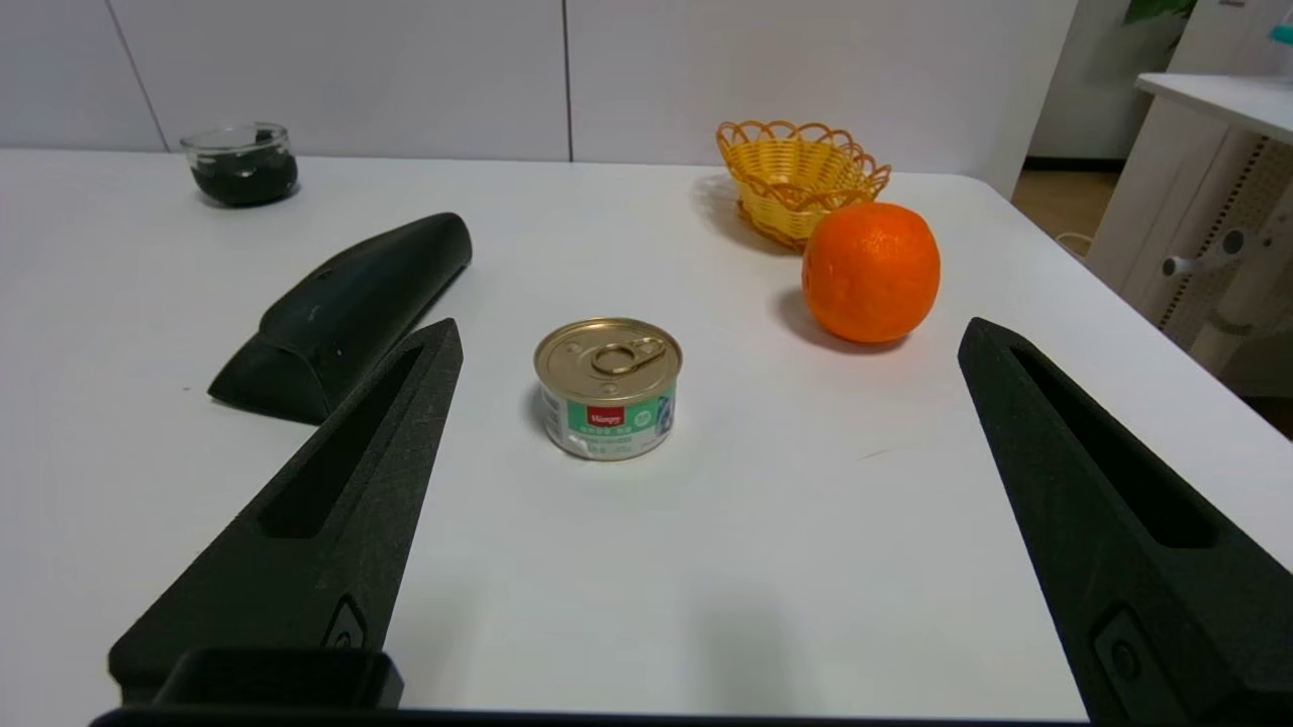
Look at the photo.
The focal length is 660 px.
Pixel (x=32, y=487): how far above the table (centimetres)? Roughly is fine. Its height is 0 cm.
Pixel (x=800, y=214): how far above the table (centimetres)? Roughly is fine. Its height is 4 cm.
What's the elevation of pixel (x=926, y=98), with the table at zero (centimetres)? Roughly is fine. Its height is 7 cm.
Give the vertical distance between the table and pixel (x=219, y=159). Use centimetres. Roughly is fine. Its height is 4 cm.
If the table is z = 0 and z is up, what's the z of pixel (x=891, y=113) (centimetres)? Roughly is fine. It's 5 cm up.
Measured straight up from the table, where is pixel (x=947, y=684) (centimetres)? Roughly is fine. Its height is 0 cm.
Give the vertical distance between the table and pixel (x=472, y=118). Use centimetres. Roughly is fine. It's 4 cm up.
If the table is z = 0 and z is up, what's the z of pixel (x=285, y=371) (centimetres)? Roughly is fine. Its height is 3 cm.
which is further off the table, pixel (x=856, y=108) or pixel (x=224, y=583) It's pixel (x=224, y=583).
